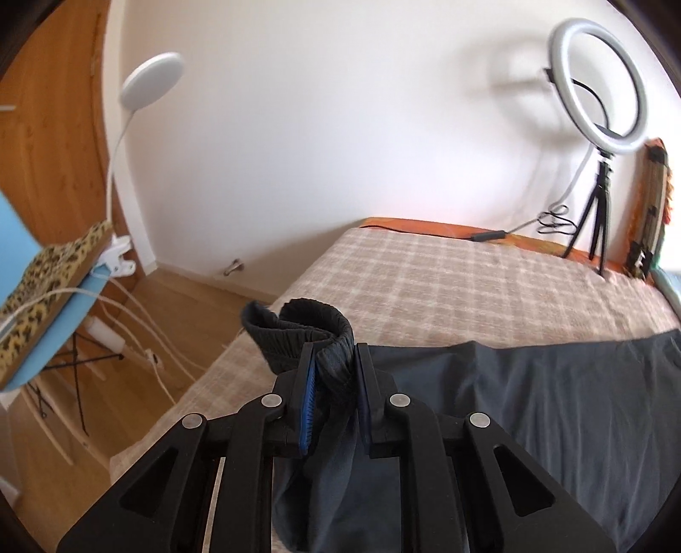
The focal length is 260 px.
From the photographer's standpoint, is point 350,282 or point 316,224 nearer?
point 350,282

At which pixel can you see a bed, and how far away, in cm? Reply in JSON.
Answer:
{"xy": [468, 277], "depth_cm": 32.1}

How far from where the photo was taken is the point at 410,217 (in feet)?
1.77

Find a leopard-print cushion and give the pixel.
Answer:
(47, 272)

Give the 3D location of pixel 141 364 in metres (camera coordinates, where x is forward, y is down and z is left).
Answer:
(0.495, 0.204, 0.481)

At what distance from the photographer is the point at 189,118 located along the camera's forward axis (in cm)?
62.5

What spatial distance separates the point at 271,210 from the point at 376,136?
1.170 feet

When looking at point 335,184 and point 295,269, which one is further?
point 295,269

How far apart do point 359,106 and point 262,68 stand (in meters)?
0.28

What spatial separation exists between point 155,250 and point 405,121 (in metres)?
1.34

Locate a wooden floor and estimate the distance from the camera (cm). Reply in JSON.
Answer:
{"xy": [141, 383], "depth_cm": 60.4}

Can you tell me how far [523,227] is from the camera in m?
0.43

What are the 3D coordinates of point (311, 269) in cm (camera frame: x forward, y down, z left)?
(38.3, -2.0, 3.6)

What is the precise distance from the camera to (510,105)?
0.32 metres

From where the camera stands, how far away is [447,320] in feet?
0.85

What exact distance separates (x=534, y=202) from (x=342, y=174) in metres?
0.42

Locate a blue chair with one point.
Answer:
(47, 340)

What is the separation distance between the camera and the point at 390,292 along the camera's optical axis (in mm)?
312

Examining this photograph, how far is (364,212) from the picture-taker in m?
0.58

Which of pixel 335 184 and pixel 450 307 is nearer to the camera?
pixel 450 307

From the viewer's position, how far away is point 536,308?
25.0 cm
